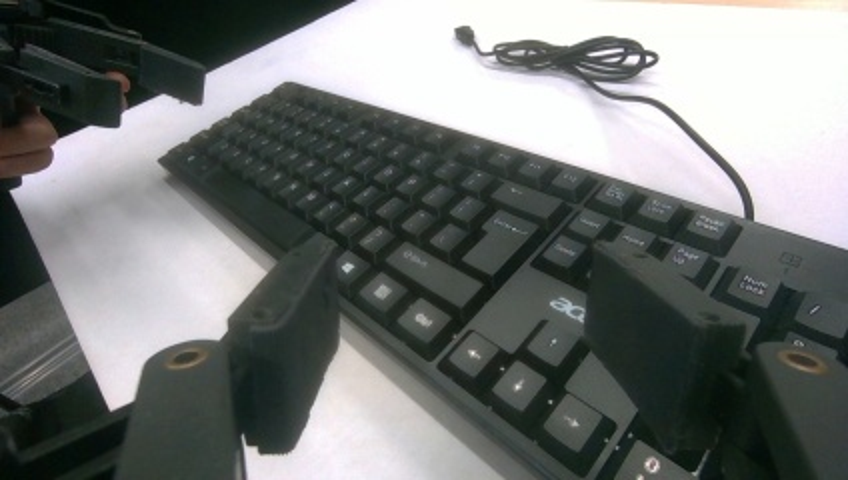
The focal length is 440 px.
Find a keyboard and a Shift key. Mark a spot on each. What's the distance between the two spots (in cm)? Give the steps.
Keyboard: at (467, 221), depth ~ 19.4 cm
Shift key: at (451, 289), depth ~ 17.1 cm
Gap across the image ~ 2.9 cm
Depth gap = 19.4 - 17.1 = 2.3 cm
Straight-line distance = sqrt(gap across the image**2 + depth gap**2) = sqrt(2.9**2 + 2.3**2) = 3.7 cm
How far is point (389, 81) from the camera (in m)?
0.373
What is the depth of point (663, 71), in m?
0.294
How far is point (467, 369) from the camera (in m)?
0.144
